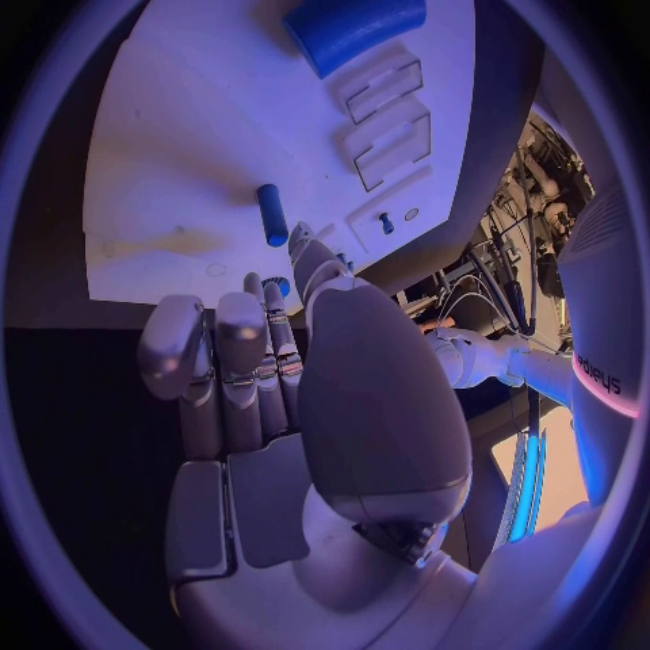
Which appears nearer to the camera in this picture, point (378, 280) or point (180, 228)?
point (180, 228)

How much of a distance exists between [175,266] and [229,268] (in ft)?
0.214

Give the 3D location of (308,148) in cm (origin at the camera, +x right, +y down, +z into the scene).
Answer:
(-0.9, -10.7, 11.4)

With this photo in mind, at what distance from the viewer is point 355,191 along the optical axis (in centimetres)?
17.0

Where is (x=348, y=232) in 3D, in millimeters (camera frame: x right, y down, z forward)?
(38, -97, 228)

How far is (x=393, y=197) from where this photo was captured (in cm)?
18.4

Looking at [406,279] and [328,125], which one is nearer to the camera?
[328,125]

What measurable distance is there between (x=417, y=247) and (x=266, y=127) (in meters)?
0.365

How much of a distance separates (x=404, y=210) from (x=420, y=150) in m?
0.100

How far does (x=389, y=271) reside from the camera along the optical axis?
42.8 cm

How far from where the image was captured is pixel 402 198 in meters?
0.190

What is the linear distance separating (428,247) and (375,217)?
252mm

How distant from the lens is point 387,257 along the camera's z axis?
354 millimetres

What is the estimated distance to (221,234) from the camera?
154mm

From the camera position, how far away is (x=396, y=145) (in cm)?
11.7

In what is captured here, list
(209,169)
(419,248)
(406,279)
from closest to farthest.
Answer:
1. (209,169)
2. (419,248)
3. (406,279)

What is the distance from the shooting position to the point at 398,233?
0.873 ft

